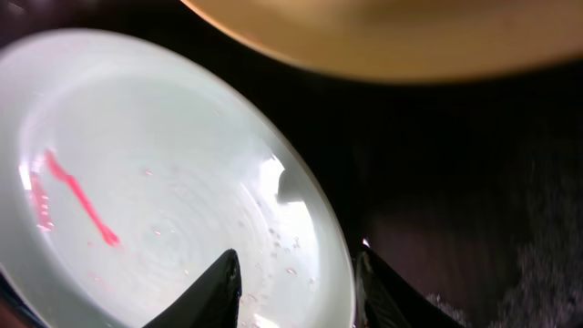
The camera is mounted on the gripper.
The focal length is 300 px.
[request] Please determine how far apart the spot at pixel (x=86, y=227) and the spot at pixel (x=26, y=288) are. (in centimeters)
[reply] 6
[request] Of the spot at pixel (x=26, y=288) and the spot at pixel (x=140, y=64), which lies nearer to the camera?
[reply] spot at pixel (x=140, y=64)
[request] Which is farther out, the spot at pixel (x=448, y=312) or the spot at pixel (x=86, y=227)?
[reply] spot at pixel (x=86, y=227)
